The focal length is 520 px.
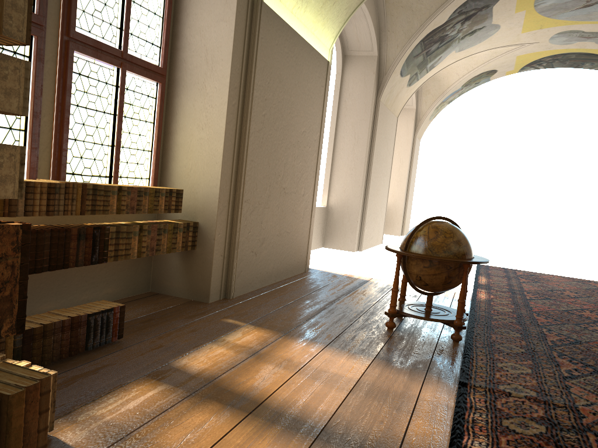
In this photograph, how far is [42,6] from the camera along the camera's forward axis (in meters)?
4.72

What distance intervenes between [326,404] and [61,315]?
2.27 m

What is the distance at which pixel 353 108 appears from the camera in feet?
45.6

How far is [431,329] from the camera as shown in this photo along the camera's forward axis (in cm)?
660

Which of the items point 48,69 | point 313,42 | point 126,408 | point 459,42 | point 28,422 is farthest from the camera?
point 459,42

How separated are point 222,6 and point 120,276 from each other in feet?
11.7

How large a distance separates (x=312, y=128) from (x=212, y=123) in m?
3.07

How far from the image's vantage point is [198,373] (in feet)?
14.1

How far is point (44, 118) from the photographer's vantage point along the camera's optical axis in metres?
4.99

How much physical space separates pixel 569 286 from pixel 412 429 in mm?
9743

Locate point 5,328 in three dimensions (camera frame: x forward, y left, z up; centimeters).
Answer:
(263, 149, -48)

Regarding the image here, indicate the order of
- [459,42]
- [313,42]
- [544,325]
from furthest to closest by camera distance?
[459,42] > [313,42] > [544,325]

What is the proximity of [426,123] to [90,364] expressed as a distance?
65.7 feet

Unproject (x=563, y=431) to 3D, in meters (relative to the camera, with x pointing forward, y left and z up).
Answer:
(3.86, -1.97, -1.47)

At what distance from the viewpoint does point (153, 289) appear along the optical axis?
6.98 metres

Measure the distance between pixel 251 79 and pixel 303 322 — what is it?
3.21 metres

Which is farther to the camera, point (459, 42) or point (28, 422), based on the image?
point (459, 42)

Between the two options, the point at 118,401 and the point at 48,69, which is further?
the point at 48,69

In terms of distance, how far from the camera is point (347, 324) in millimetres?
6404

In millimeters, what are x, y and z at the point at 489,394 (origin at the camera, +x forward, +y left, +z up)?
(4461, -1638, -1382)

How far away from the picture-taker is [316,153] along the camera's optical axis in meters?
9.70

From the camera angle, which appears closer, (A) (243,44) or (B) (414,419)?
(B) (414,419)

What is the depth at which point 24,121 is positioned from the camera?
15.6ft
